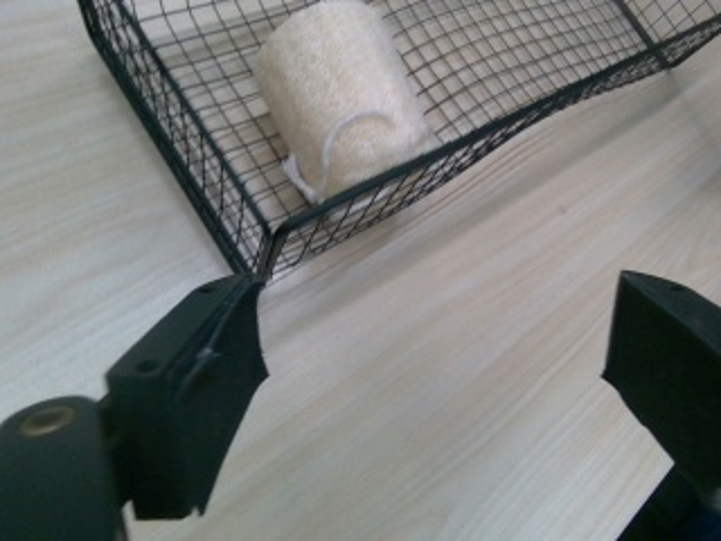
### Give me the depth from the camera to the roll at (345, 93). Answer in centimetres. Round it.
About 20 centimetres.

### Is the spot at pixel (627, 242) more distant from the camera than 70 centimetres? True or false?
False.

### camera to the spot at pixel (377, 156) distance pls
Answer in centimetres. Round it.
About 19 centimetres.

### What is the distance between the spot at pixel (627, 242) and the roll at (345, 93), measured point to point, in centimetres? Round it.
About 21 centimetres.

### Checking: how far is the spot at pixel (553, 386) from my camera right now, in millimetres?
About 254 millimetres.

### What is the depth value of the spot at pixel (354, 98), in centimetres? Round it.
About 20 centimetres.

